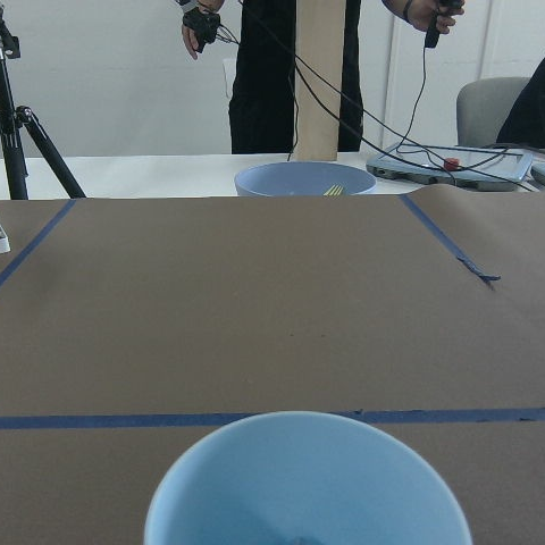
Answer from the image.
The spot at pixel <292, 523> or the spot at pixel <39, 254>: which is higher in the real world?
The spot at pixel <292, 523> is higher.

